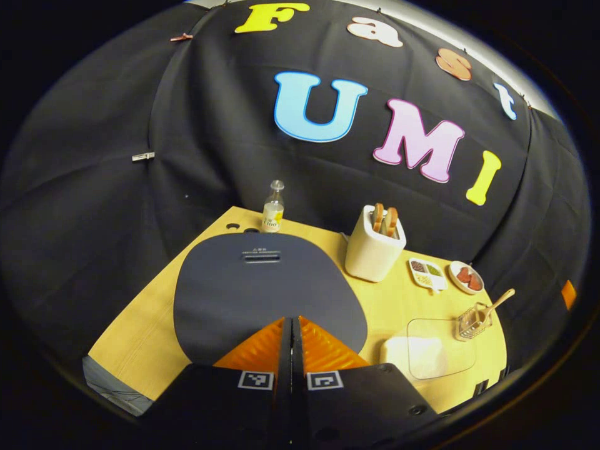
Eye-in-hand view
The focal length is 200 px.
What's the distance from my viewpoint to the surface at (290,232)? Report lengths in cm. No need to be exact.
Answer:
Somewhere near 68 centimetres.
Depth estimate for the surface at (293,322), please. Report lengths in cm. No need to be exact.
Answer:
About 14 centimetres from the camera.
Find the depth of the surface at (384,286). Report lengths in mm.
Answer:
Its depth is about 521 millimetres.
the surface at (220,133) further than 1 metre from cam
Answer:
no
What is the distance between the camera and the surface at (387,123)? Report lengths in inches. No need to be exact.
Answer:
Looks like 23 inches.
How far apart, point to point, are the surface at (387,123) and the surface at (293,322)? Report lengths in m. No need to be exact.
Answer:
About 0.73 metres apart.
